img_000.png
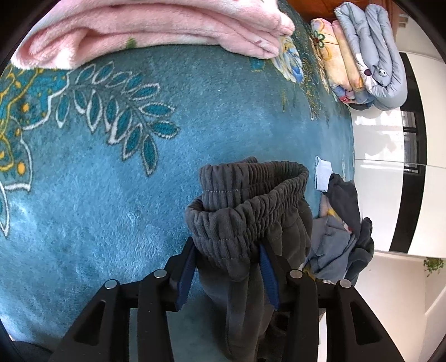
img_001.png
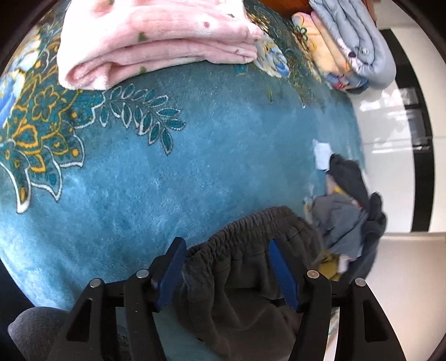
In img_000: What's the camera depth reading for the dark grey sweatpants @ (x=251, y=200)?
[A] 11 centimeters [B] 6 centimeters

[A]

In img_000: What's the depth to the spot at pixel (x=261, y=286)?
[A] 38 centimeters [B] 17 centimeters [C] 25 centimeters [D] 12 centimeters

[D]

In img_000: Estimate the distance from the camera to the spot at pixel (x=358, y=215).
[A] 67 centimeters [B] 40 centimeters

[B]

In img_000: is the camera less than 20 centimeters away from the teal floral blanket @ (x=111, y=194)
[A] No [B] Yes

[B]

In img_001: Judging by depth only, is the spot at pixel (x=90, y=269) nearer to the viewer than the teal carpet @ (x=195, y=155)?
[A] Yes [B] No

[A]

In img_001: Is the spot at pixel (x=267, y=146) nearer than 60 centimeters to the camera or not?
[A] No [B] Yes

[B]

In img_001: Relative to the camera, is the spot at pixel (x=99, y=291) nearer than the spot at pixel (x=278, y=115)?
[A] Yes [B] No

[A]

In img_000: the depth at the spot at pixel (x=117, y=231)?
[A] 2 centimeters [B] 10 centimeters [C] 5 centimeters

[B]

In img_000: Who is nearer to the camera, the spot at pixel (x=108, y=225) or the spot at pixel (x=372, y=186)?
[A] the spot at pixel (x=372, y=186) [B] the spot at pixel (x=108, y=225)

[B]

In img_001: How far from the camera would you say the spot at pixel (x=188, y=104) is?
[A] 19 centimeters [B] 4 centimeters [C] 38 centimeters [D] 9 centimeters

[A]

